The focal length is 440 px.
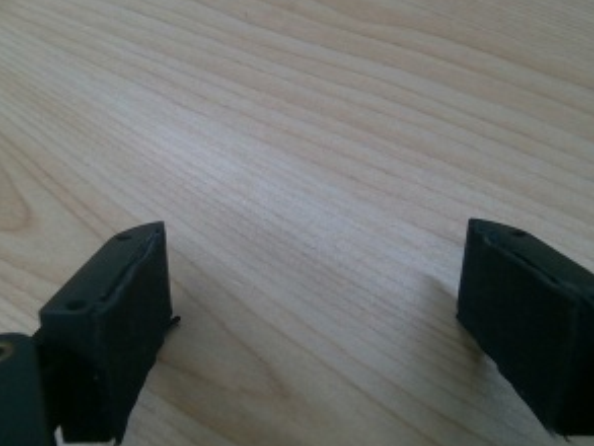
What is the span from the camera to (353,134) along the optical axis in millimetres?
134

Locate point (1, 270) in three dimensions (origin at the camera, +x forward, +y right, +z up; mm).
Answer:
(110, -76, -12)

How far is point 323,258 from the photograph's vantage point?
0.115m

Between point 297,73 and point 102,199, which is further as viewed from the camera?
point 297,73

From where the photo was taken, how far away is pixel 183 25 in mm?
156

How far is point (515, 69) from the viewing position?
0.493ft

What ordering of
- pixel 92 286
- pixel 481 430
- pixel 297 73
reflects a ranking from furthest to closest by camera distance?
pixel 297 73
pixel 481 430
pixel 92 286

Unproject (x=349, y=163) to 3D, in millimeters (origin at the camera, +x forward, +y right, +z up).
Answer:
(129, 15, 17)

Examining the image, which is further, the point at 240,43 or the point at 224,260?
the point at 240,43

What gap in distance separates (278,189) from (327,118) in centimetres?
3.0

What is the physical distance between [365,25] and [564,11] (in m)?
0.076

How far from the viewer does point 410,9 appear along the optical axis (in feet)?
0.539

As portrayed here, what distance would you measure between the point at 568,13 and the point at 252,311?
0.161 m

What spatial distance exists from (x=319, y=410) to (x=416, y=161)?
0.243ft

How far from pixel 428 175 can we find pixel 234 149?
5.7cm

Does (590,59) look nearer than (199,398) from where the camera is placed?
No

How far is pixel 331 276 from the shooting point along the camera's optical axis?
0.113 meters

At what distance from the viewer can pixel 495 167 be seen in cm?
13.0

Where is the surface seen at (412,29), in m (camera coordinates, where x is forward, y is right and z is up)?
(0.158, 0.041, 0.070)

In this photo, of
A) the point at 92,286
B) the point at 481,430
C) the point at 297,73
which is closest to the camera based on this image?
the point at 92,286

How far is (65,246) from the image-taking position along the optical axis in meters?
0.114

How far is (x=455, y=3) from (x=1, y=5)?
0.171 meters

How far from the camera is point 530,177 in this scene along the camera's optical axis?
0.423 ft
